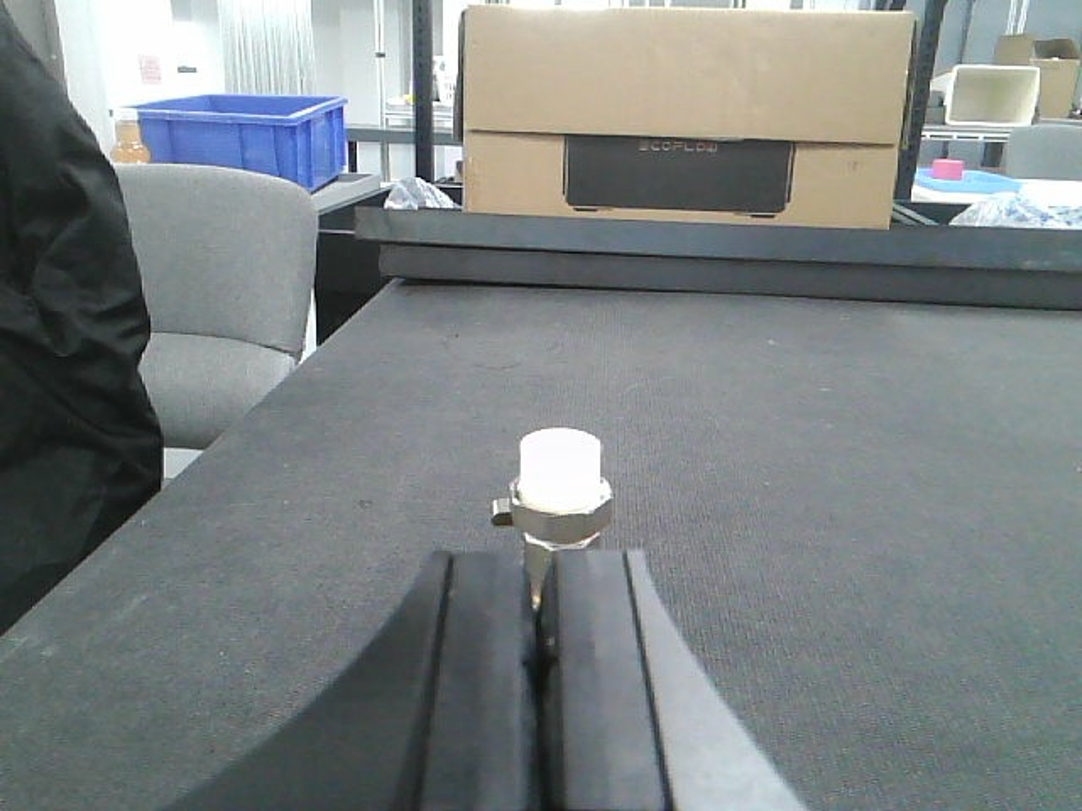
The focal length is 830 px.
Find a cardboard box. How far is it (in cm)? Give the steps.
Position in the image: (685, 115)
Endpoints: (459, 107), (903, 121)
Span in pixels = √((903 − 459)² + (121 − 107)²) = 444 px
Physical span ≈ 52.2 cm
Distance = focal length × physical span / span in pixels = 830 × 52.2 / 444 = 97.6 cm
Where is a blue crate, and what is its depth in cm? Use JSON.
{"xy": [245, 132], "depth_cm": 180.4}
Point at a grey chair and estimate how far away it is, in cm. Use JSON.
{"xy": [212, 288], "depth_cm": 140.6}
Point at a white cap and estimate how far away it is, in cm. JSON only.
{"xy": [558, 490], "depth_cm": 35.0}
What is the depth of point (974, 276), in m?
0.93
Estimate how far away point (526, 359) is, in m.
0.70
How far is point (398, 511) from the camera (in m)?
0.45
